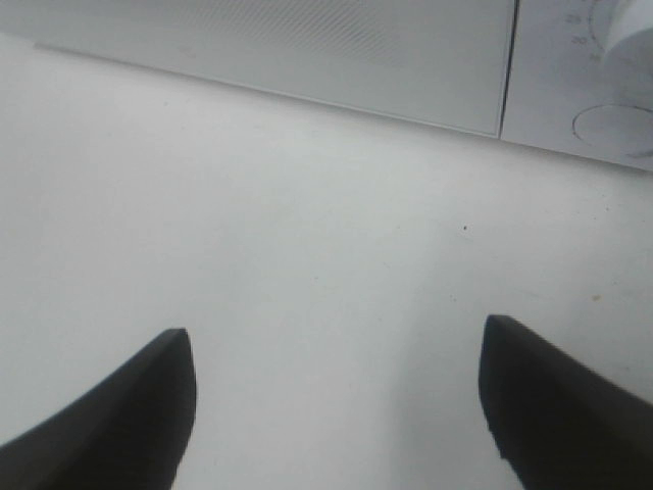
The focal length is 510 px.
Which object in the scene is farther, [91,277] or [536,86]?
[91,277]

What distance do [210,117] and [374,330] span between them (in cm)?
16.0

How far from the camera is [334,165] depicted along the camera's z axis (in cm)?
28.1

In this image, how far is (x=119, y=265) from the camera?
287mm

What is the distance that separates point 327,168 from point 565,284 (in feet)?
0.44

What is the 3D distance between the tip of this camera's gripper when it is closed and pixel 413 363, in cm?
13.2

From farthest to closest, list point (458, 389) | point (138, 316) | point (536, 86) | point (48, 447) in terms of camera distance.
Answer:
1. point (138, 316)
2. point (458, 389)
3. point (536, 86)
4. point (48, 447)

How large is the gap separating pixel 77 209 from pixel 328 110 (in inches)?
6.26

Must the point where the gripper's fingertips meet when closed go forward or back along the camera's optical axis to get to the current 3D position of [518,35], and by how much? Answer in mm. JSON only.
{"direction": "forward", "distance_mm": 55}

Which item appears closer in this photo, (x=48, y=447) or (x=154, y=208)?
(x=48, y=447)

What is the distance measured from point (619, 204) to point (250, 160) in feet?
0.63

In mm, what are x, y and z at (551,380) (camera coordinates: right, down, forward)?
(42, 29, 96)

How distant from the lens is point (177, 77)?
12.68 inches

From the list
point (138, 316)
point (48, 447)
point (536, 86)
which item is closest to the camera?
point (48, 447)

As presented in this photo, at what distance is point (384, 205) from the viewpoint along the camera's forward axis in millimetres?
269

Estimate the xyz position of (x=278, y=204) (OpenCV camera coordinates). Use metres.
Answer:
(-0.027, -0.012, 0.281)

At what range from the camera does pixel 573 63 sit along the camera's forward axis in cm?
17.6

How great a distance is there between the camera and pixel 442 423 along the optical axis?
0.23m

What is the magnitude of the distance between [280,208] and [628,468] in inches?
8.79

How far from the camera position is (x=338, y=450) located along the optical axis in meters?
0.24

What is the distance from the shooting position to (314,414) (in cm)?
24.2

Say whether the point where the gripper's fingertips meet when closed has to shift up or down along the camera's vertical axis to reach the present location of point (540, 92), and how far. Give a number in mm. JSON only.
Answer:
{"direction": "up", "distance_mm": 83}

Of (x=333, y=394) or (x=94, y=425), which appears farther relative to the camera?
(x=333, y=394)

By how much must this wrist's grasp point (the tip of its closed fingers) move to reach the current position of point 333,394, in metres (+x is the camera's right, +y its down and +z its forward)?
(0.003, 0.049, 0.123)

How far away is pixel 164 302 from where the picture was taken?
0.28 metres

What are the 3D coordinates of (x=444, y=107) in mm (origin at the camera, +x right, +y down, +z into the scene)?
(54, -55, 234)

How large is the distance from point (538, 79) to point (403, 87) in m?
0.06
